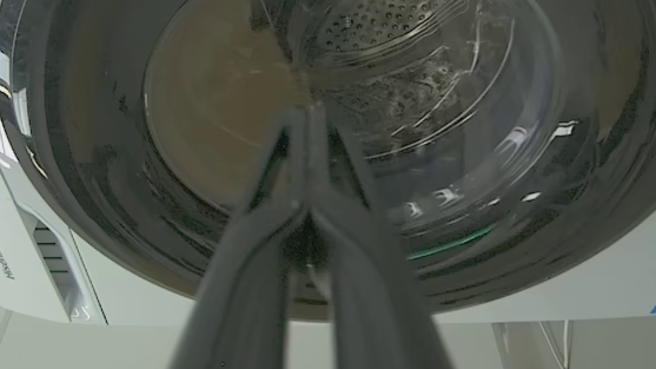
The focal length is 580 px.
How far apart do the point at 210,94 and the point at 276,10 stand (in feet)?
0.293

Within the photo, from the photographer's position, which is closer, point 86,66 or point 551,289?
point 86,66

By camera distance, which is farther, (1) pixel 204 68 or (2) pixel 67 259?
(2) pixel 67 259

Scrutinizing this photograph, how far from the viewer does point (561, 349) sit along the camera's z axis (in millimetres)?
1244

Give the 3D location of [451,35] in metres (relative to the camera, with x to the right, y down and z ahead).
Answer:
(0.092, -0.111, 0.431)

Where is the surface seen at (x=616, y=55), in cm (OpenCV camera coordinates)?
(18.6, -8.3, 37.5)

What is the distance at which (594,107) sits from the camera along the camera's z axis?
41.5 centimetres

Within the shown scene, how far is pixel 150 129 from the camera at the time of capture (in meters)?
0.421

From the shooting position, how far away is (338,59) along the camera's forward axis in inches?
17.61

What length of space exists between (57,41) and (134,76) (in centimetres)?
5.2

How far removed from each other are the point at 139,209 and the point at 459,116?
0.893 ft

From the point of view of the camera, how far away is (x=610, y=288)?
617 millimetres

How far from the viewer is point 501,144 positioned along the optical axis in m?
0.485

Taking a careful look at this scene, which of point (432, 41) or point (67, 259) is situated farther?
point (67, 259)

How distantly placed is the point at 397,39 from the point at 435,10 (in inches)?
1.55

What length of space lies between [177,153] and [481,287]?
0.963 feet

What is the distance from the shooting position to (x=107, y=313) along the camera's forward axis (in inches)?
23.97

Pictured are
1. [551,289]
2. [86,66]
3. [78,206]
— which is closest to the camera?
[86,66]

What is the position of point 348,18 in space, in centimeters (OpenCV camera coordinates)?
(1.4, -12.2, 41.9)

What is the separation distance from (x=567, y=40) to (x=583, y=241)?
19.6 centimetres

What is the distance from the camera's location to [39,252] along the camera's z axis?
1.809 ft

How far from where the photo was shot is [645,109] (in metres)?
0.402

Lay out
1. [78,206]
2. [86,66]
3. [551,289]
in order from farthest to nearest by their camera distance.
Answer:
[551,289] → [78,206] → [86,66]
